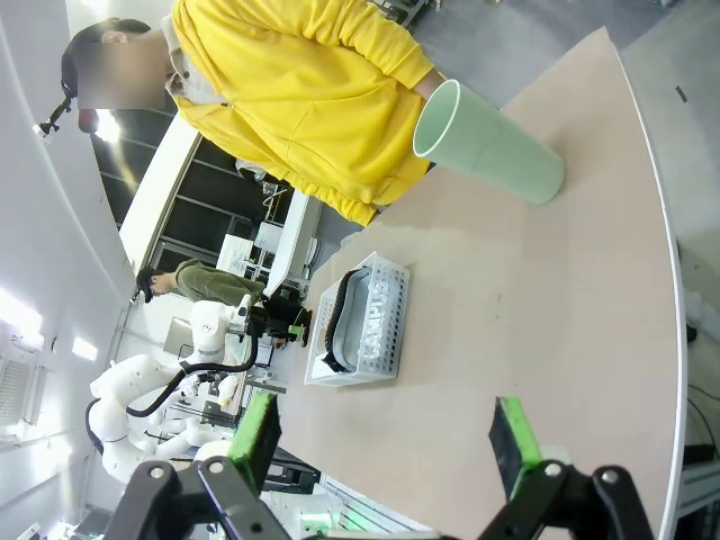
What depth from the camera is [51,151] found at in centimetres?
208.1

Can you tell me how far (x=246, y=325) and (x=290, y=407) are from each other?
28.2cm

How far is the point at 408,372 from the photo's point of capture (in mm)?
604

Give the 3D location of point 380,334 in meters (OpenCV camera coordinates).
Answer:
(0.032, 0.089, 0.642)

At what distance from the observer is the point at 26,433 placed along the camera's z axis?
238.4 centimetres

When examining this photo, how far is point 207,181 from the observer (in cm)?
647.2

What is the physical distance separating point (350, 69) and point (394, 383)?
0.571 metres

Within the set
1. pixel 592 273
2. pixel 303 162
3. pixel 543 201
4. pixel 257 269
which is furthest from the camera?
pixel 257 269

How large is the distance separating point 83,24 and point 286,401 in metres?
3.637

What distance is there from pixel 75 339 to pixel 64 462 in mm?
1492

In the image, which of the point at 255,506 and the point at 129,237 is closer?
the point at 255,506

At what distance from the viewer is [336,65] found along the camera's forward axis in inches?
27.12

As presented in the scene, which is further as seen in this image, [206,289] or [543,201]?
[206,289]

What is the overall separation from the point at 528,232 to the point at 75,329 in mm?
4519

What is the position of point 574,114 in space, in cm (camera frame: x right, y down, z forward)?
(25.4, -19.6, 40.6)

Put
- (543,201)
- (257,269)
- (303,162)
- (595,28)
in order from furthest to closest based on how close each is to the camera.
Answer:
1. (257,269)
2. (595,28)
3. (303,162)
4. (543,201)

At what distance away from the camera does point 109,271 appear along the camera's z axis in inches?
172.67

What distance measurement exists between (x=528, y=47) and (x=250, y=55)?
6.567ft

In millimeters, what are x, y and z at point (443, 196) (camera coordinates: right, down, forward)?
(141, -140, 667)

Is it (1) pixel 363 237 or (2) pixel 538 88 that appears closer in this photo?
(2) pixel 538 88

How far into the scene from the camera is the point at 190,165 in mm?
6323

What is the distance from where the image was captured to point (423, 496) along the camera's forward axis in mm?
464

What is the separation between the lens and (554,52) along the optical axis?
5.633 ft
